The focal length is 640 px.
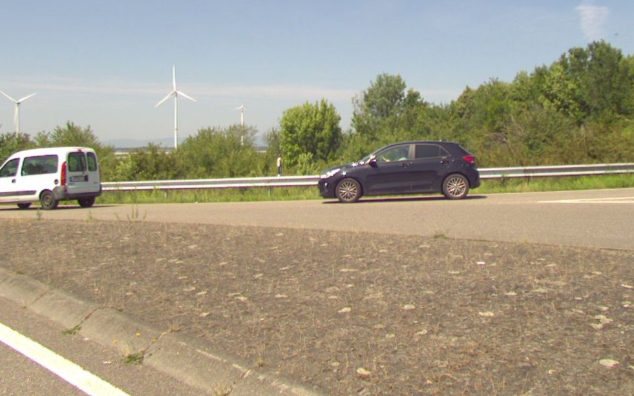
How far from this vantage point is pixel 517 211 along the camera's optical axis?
1157 centimetres

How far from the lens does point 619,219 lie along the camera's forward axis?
386 inches

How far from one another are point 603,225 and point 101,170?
13.8 metres

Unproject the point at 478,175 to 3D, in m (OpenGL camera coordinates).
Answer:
(3.86, 0.53, -15.35)

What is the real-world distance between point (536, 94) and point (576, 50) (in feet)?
22.1

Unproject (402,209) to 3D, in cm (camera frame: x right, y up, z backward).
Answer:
(176, -21, -1333)

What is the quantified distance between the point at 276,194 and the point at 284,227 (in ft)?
33.1

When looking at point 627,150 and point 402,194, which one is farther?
point 627,150

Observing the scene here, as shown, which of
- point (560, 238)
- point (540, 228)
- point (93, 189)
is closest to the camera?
point (560, 238)

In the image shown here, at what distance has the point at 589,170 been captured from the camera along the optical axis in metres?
18.7

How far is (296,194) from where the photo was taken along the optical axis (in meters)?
20.9

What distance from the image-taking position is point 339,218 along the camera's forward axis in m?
11.3

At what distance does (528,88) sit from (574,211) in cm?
7141

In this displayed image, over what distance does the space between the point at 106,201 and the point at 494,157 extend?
11.3 metres

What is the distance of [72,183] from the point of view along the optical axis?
18.1m

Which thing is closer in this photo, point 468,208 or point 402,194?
point 468,208

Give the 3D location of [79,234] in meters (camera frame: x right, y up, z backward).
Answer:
(-3.40, -0.49, -9.43)

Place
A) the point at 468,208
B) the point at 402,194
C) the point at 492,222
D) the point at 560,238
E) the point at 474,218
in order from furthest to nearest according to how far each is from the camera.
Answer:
1. the point at 402,194
2. the point at 468,208
3. the point at 474,218
4. the point at 492,222
5. the point at 560,238

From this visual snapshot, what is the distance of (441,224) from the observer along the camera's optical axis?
390 inches

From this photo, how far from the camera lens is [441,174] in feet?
50.0

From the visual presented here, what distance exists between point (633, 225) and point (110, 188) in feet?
46.2

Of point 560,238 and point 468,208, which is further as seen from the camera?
point 468,208

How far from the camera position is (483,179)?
1529 centimetres
